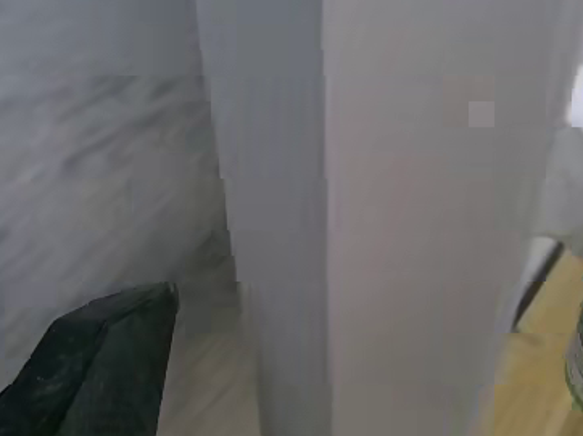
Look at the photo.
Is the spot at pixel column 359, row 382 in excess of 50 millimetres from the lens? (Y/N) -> Y.
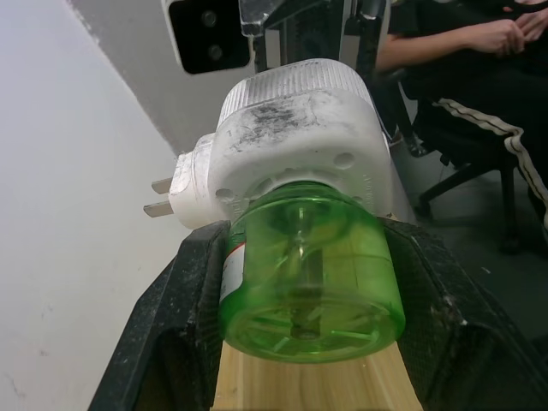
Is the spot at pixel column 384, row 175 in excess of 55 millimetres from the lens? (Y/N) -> Y.
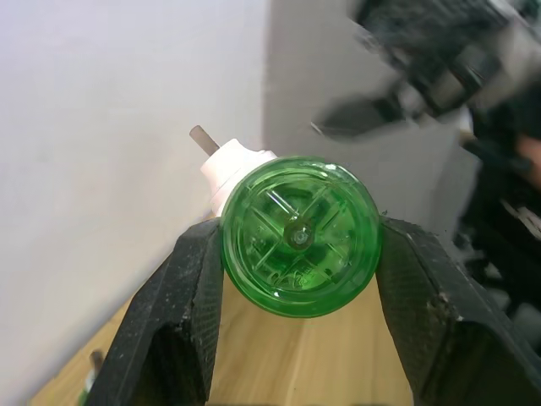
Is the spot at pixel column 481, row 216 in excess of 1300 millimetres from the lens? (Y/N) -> N.
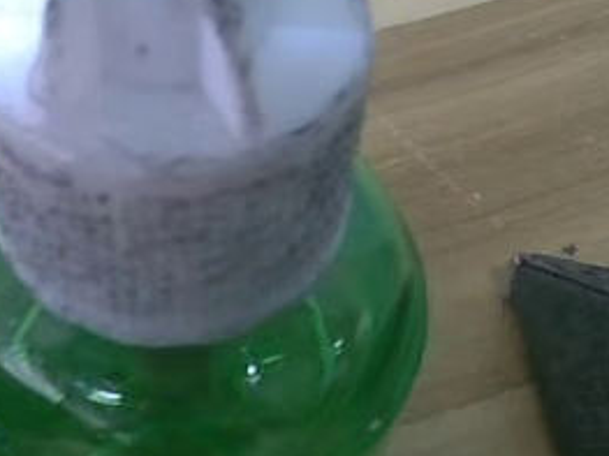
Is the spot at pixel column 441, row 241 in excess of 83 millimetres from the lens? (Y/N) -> Y.
